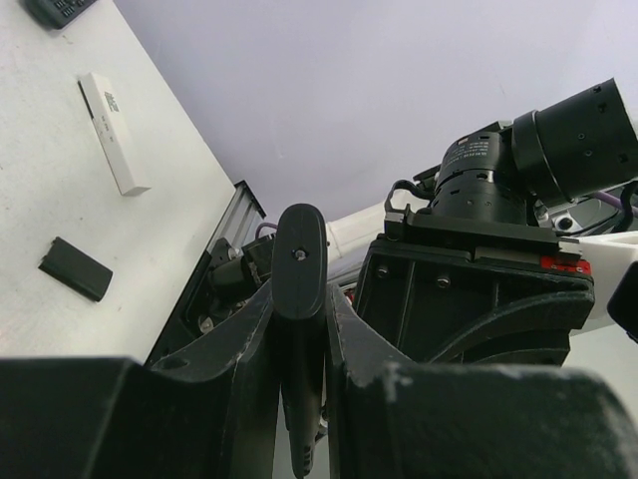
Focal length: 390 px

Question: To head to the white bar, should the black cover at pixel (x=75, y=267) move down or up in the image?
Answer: up

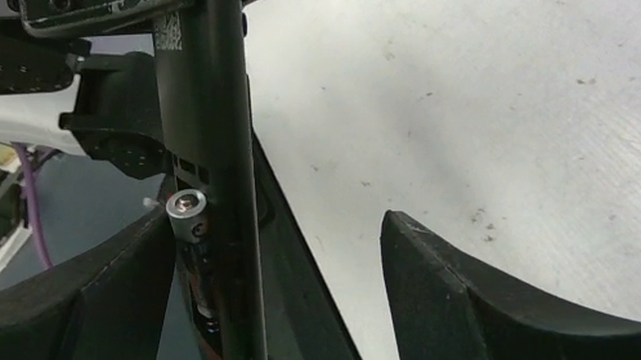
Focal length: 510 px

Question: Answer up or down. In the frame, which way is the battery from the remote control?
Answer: down

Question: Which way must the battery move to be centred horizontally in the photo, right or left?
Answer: right

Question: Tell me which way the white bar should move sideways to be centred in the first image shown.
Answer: right

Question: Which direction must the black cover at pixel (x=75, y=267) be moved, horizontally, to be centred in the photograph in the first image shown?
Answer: right

